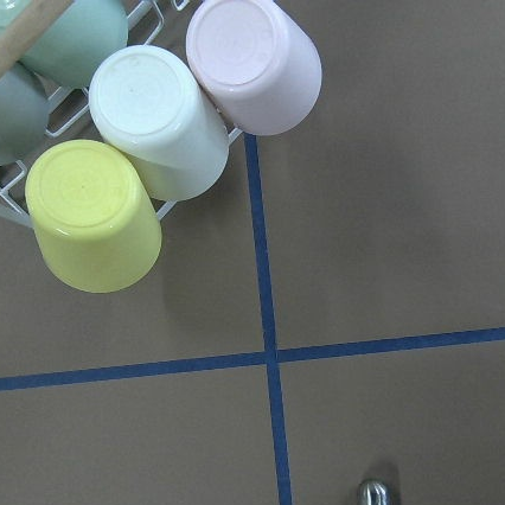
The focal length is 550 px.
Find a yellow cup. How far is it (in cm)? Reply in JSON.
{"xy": [96, 225], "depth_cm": 28.5}
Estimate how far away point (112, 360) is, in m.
0.430
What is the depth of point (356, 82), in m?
0.448
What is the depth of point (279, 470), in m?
0.422
